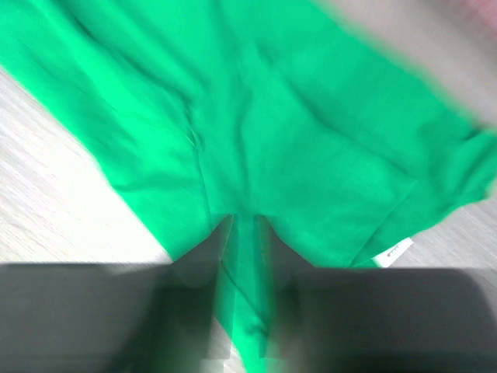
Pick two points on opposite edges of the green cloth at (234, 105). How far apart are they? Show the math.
True size: about 22.4 cm
Edges: (121, 197), (339, 21)
Apparent size = sqrt((339 - 121)^2 + (197 - 21)^2) = 280 px
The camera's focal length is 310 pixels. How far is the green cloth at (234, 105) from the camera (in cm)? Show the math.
Distance = focal length * true size / apparent size = 310 * 22.4 / 280 = 24.8 cm
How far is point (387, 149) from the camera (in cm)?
23.6
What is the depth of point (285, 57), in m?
0.235
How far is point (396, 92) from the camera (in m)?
0.233
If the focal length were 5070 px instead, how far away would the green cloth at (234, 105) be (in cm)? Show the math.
Distance = focal length * true size / apparent size = 5070 * 22.4 / 280 = 405.6 cm
